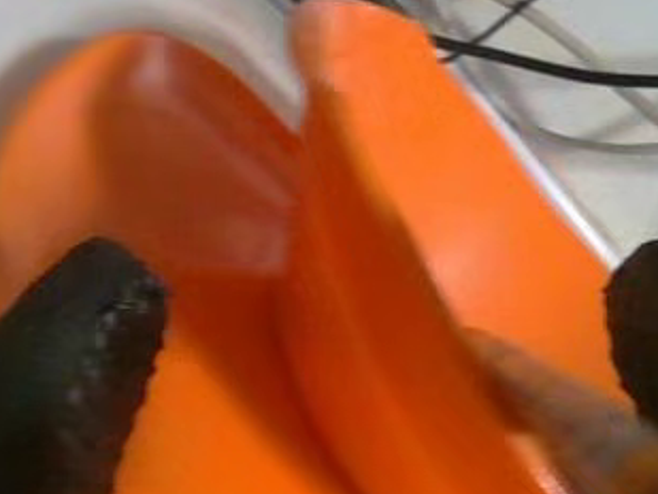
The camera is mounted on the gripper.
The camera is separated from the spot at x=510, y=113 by 54.1 cm.
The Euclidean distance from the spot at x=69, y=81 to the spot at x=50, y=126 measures 1.7 cm.
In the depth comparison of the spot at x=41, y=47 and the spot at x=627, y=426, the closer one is the spot at x=627, y=426.
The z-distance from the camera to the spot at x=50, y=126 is 18.0 cm.
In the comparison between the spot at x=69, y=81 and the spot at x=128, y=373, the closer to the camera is the spot at x=128, y=373.
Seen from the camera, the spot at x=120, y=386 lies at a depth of 8.3 cm.
